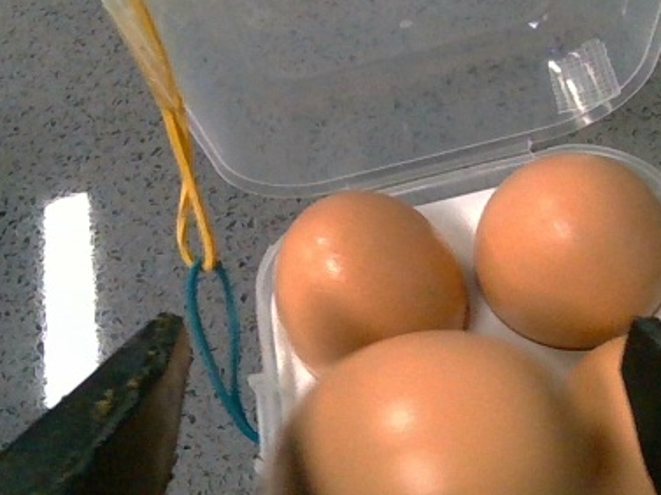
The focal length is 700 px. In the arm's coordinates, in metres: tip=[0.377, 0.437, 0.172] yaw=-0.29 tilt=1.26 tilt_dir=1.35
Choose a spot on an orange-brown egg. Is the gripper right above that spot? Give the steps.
Orange-brown egg: at (435, 469)
Where the gripper would land: (396, 349)
Offset right in the picture ≈ 0.004 m
Offset up in the picture ≈ -0.018 m
Picture right, in the arm's axes = (cos(yaw), sin(yaw)) = (cos(-0.29), sin(-0.29)) = (0.958, -0.286)
Picture up, in the arm's axes = (-sin(yaw), cos(yaw)) = (0.286, 0.958)
Move = offset right × picture right + offset up × picture up = 0.004 × (0.958, -0.286) + (-0.018) × (0.286, 0.958) = (-0.001, -0.018) m
New position = tip + move = (0.377, 0.437) + (-0.001, -0.018) = (0.376, 0.419) m
Distance to move = √((-0.001)² + (-0.018)²) = 0.018 m
Lined up (within 0.02 m)? 0.018 < 0.02, so yes
